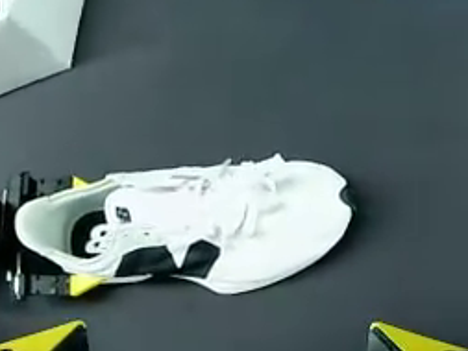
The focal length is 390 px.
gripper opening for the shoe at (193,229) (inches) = 4
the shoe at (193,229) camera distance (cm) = 30
